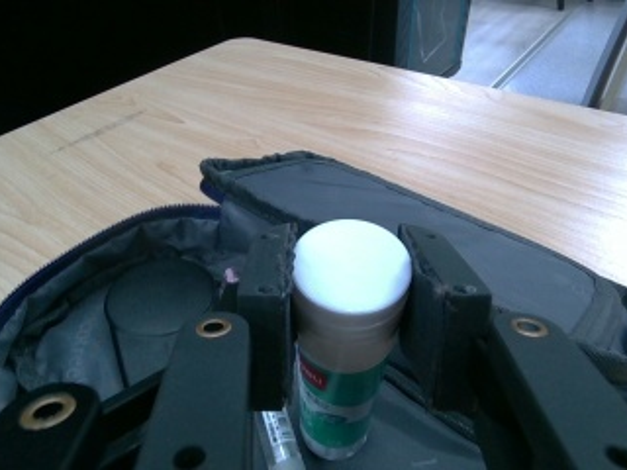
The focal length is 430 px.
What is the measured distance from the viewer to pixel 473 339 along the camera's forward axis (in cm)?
7.4

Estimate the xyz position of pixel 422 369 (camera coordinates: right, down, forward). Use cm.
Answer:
(2.1, 2.6, 8.2)

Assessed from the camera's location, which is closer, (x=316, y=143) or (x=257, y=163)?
(x=257, y=163)

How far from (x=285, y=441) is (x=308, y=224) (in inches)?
3.27

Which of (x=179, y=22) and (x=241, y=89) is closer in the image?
(x=241, y=89)

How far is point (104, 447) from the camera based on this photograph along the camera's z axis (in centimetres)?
6.1

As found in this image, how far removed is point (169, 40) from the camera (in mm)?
1085

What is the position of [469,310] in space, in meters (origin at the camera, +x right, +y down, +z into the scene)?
(0.027, 0.013, 0.073)

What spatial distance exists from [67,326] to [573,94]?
1.917 metres

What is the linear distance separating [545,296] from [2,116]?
3.288 feet

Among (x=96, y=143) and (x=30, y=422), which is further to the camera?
(x=96, y=143)

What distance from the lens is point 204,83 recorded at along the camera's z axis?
0.424 metres

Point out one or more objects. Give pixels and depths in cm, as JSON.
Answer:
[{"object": "small bottle", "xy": [343, 367], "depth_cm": 9.1}, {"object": "white cap", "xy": [353, 265], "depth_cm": 8.9}, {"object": "open pouch", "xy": [46, 322], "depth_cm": 18.3}]

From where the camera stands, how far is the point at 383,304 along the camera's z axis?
0.271 feet

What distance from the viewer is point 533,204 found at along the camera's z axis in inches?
10.16

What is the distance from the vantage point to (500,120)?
33.7cm

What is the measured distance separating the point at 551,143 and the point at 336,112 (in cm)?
16.6

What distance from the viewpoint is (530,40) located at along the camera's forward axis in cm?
208.3
